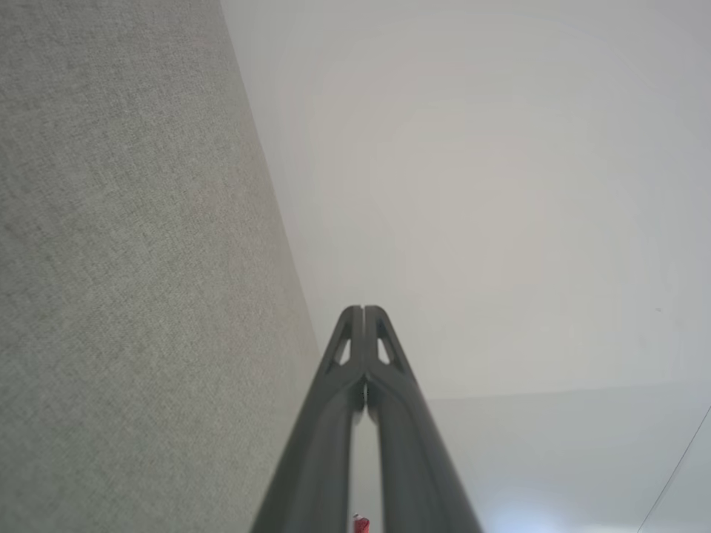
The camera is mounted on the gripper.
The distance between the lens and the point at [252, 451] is 30.2 centimeters.
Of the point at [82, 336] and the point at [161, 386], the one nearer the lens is the point at [82, 336].
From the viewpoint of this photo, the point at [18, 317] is 13.9 centimeters away.
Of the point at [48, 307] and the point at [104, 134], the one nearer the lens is the point at [48, 307].
